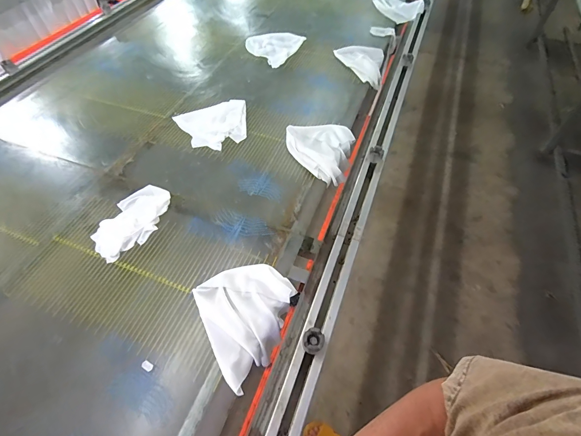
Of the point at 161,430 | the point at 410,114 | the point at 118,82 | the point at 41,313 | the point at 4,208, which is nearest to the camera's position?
the point at 161,430

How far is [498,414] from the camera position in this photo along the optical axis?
22.5cm

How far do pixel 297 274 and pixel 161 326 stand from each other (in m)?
0.41

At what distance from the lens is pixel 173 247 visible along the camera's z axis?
2.320ft

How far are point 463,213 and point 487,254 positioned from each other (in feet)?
0.82

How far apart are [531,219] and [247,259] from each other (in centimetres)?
174.4

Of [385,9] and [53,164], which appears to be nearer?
[53,164]

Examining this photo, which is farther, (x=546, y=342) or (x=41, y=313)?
(x=546, y=342)

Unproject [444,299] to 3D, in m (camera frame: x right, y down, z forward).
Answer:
(0.695, 0.368, 1.414)

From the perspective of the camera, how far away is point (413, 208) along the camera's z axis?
5.590 feet

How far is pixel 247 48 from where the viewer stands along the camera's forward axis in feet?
3.98

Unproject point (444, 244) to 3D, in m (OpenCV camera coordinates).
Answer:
(0.773, 0.132, 1.567)

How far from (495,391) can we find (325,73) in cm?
106.8

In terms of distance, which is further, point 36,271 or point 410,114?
point 410,114

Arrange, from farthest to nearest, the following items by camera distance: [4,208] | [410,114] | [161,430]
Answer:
[410,114]
[4,208]
[161,430]

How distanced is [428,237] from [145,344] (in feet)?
4.64

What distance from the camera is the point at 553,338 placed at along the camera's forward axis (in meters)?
1.34

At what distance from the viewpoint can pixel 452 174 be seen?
179.9 centimetres

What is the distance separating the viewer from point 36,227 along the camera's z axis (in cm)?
75.0

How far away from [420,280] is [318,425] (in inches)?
29.76

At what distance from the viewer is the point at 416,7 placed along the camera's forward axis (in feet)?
4.28

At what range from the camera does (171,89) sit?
1075 millimetres

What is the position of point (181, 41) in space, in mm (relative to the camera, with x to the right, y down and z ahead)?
(-441, -718, 1272)
